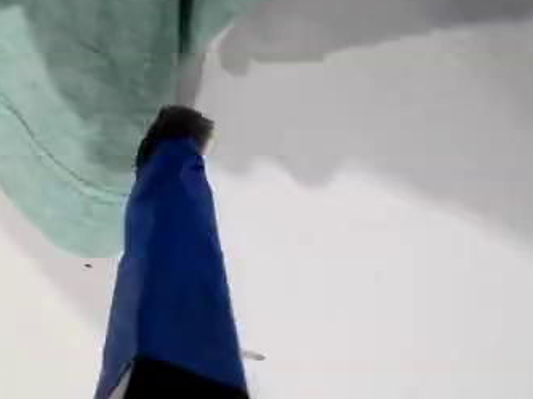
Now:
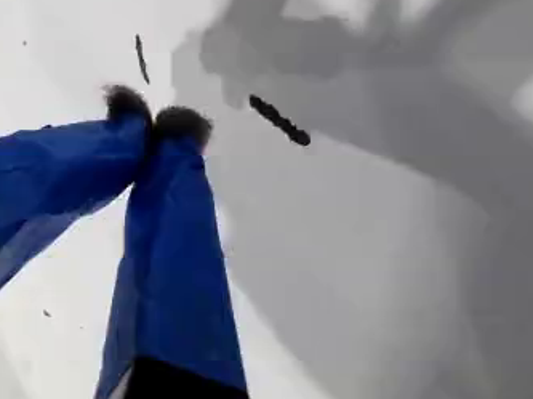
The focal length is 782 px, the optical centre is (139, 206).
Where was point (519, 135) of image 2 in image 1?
out of view
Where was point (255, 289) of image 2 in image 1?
out of view
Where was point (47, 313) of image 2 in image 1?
out of view
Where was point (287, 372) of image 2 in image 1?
out of view
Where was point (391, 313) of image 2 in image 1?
out of view
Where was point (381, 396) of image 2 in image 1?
out of view
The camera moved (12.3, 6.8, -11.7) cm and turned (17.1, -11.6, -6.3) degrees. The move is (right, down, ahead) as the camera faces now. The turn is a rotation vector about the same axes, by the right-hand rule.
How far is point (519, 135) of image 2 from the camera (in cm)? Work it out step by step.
Same point in image 1: out of view, so can't triangulate
Depth by eye: about 12.1 cm
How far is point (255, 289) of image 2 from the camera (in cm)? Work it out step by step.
Same point in image 1: out of view, so can't triangulate
Depth by eye: about 17.8 cm
